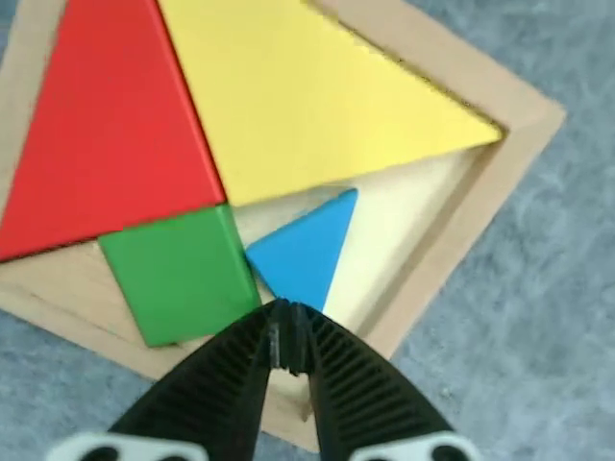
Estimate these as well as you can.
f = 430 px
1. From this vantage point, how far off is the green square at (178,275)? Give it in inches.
approx. 4.7 inches
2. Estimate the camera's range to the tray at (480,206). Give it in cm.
approx. 11.3 centimetres
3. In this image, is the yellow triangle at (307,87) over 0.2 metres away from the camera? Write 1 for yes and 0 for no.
0
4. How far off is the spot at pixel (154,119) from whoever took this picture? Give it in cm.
approx. 10.5 centimetres
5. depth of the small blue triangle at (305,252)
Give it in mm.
approx. 118 millimetres
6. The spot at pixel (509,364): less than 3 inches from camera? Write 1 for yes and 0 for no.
0
